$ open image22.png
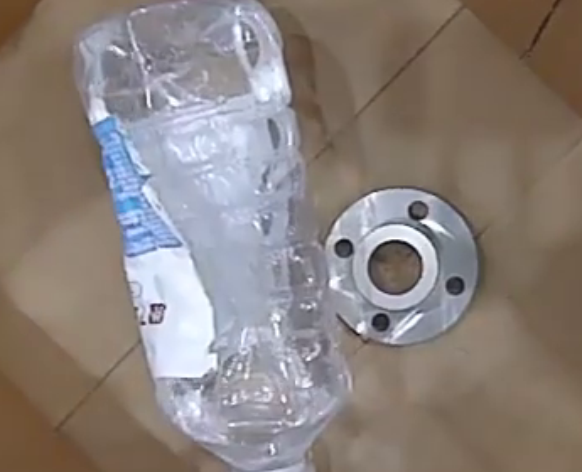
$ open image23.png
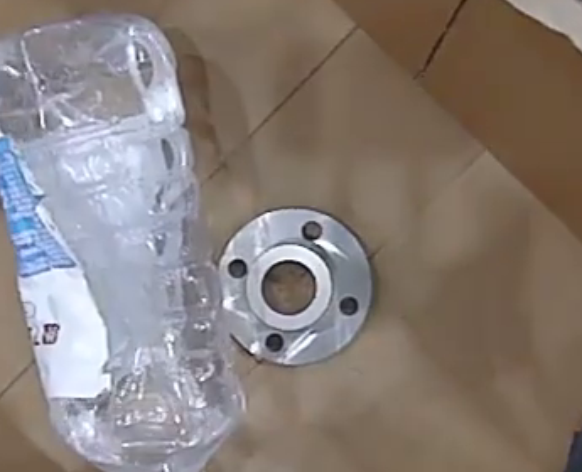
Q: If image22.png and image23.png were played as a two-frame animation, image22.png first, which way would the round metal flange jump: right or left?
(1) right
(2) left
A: 2
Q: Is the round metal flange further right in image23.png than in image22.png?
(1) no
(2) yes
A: 1
